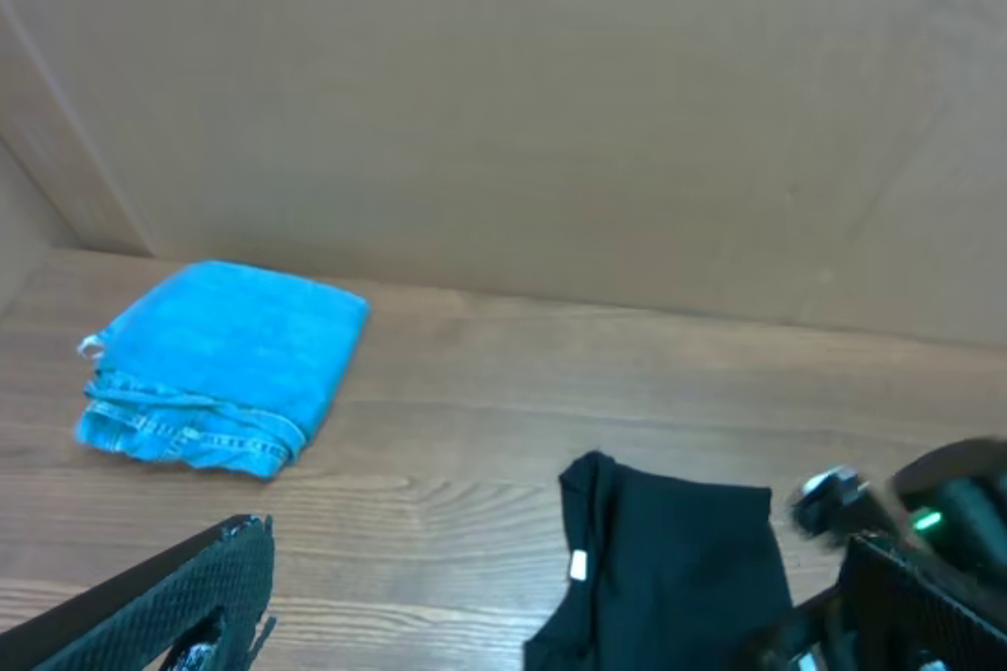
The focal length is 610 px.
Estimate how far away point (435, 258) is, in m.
0.729
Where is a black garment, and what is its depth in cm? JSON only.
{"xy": [681, 593], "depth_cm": 56.9}
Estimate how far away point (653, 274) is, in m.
0.747
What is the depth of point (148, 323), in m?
0.624
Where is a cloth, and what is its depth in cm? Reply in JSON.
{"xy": [220, 362], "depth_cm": 61.3}
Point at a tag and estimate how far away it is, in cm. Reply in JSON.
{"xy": [579, 571], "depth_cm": 58.4}
